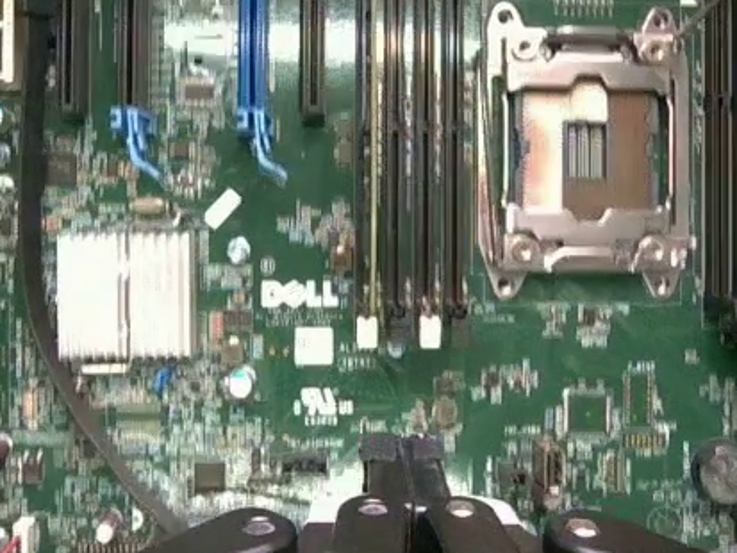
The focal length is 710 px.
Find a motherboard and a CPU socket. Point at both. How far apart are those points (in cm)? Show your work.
Motherboard: pixel (397, 170), depth ≈ 24.4 cm
CPU socket: pixel (582, 118), depth ≈ 24.7 cm
Offset in the image plane ≈ 6.8 cm
Depth offset = 24.7 - 24.4 = 0.3 cm
Distance = √(offset in the image plane² + depth offset²) = √(6.8² + 0.3²) = 6.8 cm
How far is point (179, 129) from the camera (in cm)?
24.4
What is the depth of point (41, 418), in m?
0.241
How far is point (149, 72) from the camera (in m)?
0.243
